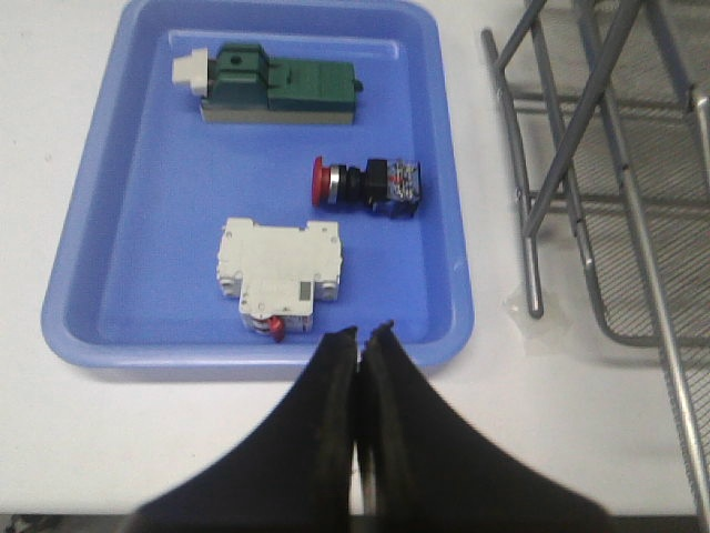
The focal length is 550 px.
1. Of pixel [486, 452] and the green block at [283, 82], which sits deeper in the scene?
green block at [283, 82]
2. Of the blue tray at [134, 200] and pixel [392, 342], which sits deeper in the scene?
blue tray at [134, 200]
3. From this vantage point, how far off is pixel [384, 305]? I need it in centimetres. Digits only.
36.9
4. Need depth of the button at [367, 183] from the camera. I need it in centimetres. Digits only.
38.0
